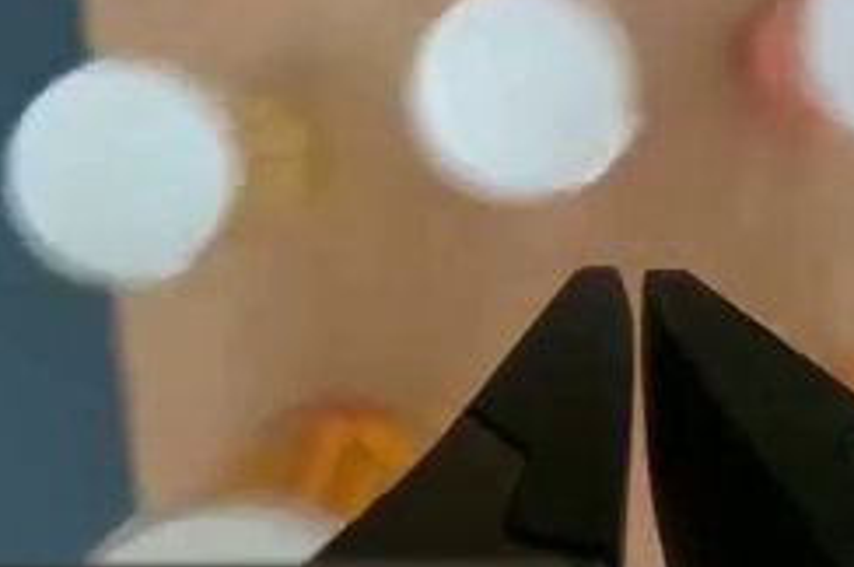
Question: narrower than 1.1 centimetres, the small white cap at (120, 180)?
Answer: No.

Question: Depth reading at the small white cap at (120, 180)? Tell me briefly.
Answer: That's 13.8 centimetres.

